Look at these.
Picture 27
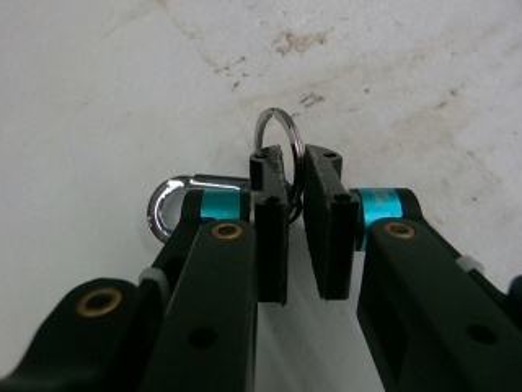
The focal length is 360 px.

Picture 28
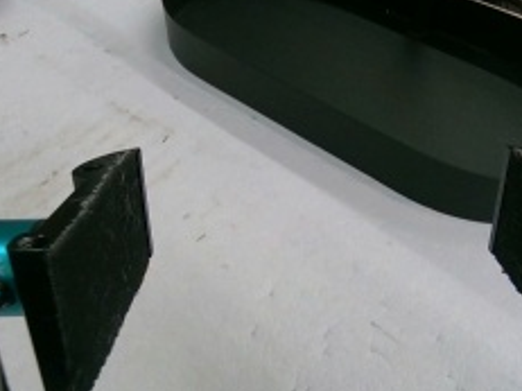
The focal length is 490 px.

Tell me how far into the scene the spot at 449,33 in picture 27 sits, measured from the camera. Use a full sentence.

In camera coordinates, the spot at 449,33 in picture 27 has a depth of 5.5 inches.

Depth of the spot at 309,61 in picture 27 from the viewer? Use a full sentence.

The spot at 309,61 in picture 27 appears at a camera distance of 5.5 inches.

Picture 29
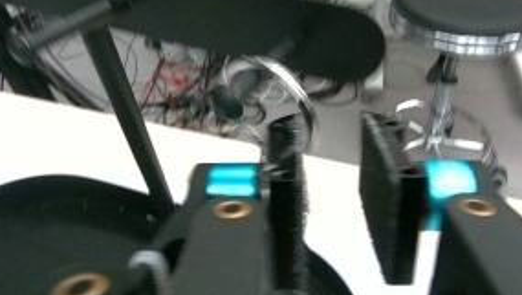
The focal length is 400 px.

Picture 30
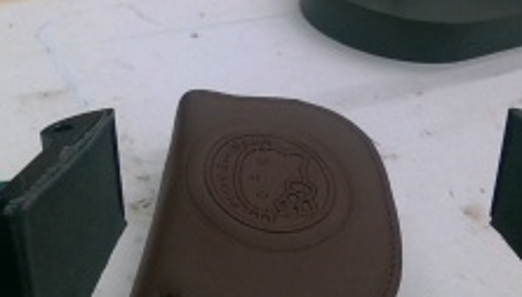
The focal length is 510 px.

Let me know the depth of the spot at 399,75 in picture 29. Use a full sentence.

Looking through the camera, the spot at 399,75 in picture 29 is about 61.3 inches away.

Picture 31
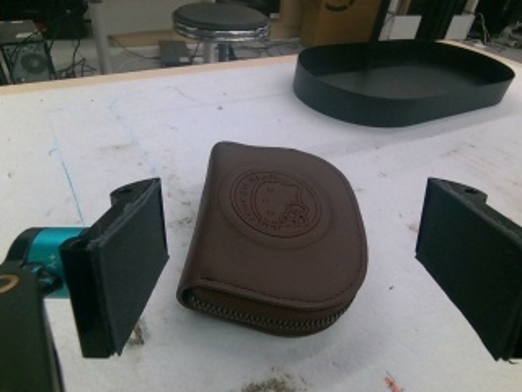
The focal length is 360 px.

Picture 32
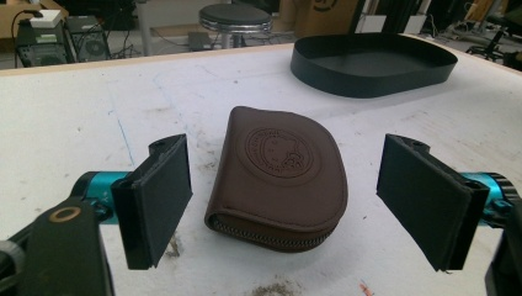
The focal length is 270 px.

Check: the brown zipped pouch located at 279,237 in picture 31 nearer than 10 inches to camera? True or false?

true

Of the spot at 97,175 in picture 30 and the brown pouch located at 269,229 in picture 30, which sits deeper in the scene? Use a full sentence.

Of the spot at 97,175 in picture 30 and the brown pouch located at 269,229 in picture 30, the one with the larger depth is the brown pouch located at 269,229 in picture 30.

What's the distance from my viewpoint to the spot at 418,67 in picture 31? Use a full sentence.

The range from the camera to the spot at 418,67 in picture 31 is 19.8 inches.

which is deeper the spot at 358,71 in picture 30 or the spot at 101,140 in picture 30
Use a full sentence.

As for the spot at 358,71 in picture 30 and the spot at 101,140 in picture 30, the farther away is the spot at 358,71 in picture 30.

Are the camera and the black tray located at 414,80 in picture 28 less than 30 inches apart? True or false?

true

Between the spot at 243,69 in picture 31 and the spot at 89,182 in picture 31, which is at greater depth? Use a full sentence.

Of the spot at 243,69 in picture 31 and the spot at 89,182 in picture 31, the one farther from the camera is the spot at 243,69 in picture 31.

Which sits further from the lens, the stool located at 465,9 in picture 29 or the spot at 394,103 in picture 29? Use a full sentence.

Seen from the camera, of the spot at 394,103 in picture 29 and the stool located at 465,9 in picture 29 the further one is the spot at 394,103 in picture 29.

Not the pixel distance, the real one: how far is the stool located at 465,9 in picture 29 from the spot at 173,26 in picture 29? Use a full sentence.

From the stool located at 465,9 in picture 29 to the spot at 173,26 in picture 29 it is 33.0 inches.

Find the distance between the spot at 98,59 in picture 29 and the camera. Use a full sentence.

Relative to the camera, the spot at 98,59 in picture 29 sits at a depth of 7.1 inches.

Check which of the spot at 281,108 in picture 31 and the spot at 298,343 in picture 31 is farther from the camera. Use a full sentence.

Of the pair the spot at 281,108 in picture 31 and the spot at 298,343 in picture 31, the one farther out is the spot at 281,108 in picture 31.

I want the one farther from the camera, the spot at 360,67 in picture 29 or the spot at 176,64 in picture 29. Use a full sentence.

As for the spot at 360,67 in picture 29 and the spot at 176,64 in picture 29, the farther away is the spot at 176,64 in picture 29.

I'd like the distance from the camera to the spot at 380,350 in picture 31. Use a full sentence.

The photo places the spot at 380,350 in picture 31 at a depth of 6.4 inches.

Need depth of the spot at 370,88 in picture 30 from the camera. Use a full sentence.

Looking through the camera, the spot at 370,88 in picture 30 is about 12.2 inches away.

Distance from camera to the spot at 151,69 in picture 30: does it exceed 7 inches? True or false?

true

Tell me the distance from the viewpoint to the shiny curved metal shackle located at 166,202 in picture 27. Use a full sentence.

The shiny curved metal shackle located at 166,202 in picture 27 sits 4.5 inches from the camera.

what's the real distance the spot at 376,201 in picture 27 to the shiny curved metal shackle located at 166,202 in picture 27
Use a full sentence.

The distance separating the spot at 376,201 in picture 27 and the shiny curved metal shackle located at 166,202 in picture 27 is roughly 2.5 inches.

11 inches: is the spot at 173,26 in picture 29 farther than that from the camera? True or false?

false

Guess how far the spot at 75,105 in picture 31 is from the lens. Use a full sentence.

The distance between the lens and the spot at 75,105 in picture 31 is 12.6 inches.

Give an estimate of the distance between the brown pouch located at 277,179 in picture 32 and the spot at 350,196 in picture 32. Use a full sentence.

The brown pouch located at 277,179 in picture 32 and the spot at 350,196 in picture 32 sit about 2.9 inches from each other.

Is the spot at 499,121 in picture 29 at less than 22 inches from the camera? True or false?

false

